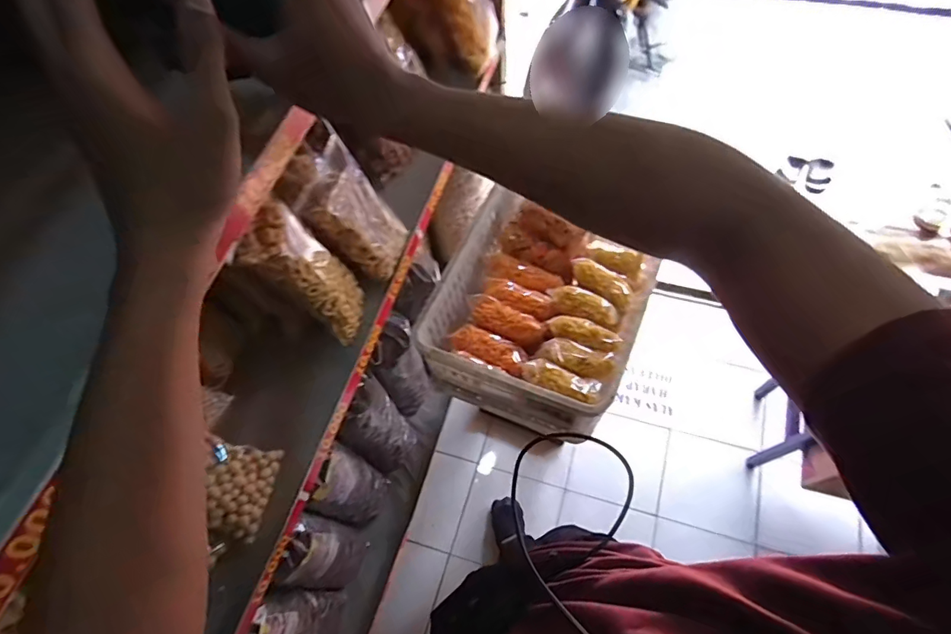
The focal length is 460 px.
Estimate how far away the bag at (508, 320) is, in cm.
106.5
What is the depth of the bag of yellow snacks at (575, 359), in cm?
92.3
